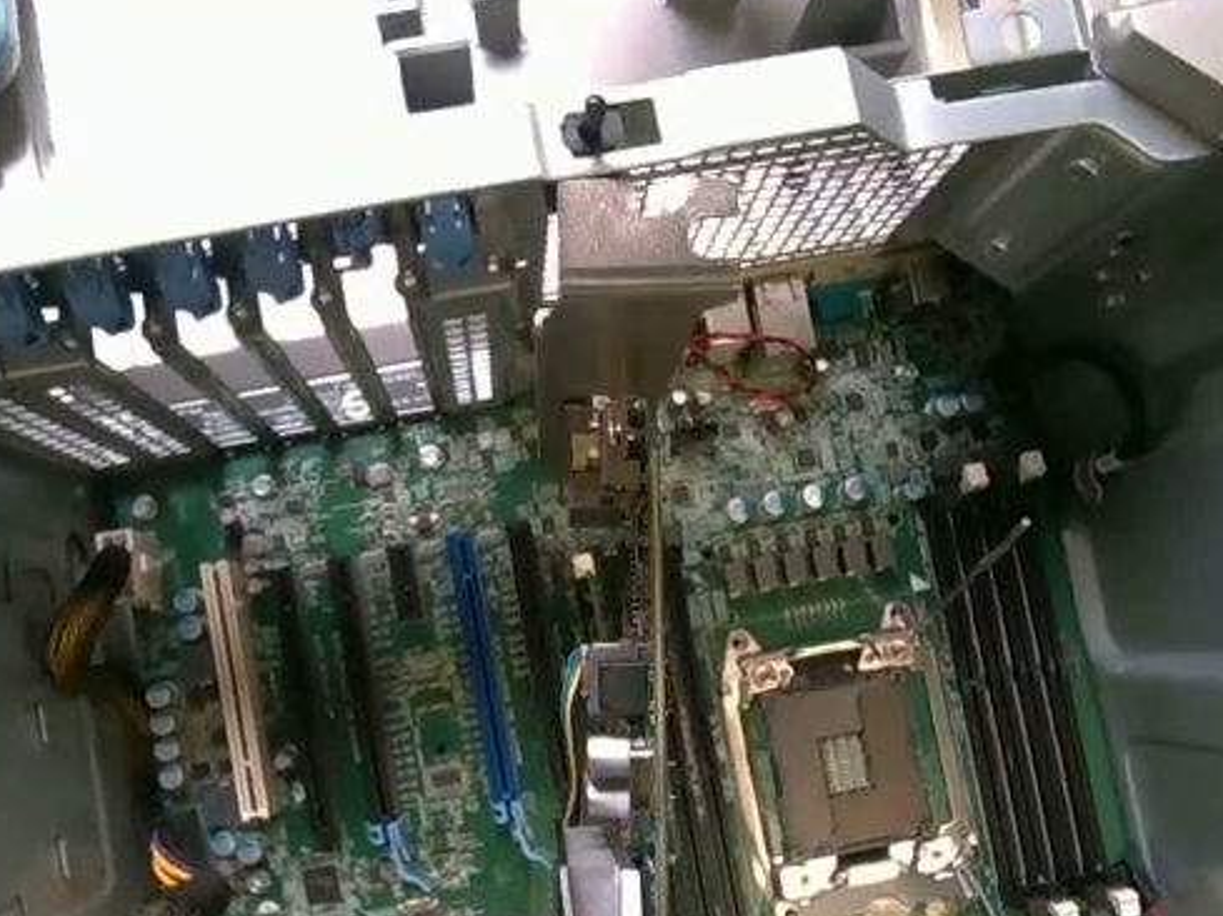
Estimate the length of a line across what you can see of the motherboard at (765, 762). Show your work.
True size ~ 31.3 cm
Opposite edges: (164, 885), (1091, 697)
Apparent size = sqrt((1091 - 164)**2 + (885 - 697)**2) = 946 px
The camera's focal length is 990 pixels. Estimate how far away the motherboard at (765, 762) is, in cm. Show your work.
Depth = focal length * true size / apparent size = 990 * 31.3 / 946 = 32.8 cm
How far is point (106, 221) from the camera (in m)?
0.19
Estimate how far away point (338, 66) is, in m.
0.37
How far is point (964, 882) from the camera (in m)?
0.33
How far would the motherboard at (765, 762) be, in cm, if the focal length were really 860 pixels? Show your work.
Depth = focal length * true size / apparent size = 860 * 31.3 / 946 = 28.5 cm
